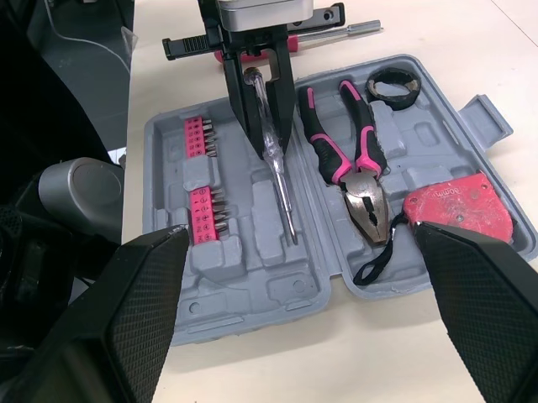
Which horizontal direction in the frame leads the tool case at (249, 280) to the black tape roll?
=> right
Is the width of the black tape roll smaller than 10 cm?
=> Yes
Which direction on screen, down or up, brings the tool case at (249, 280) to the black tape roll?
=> up
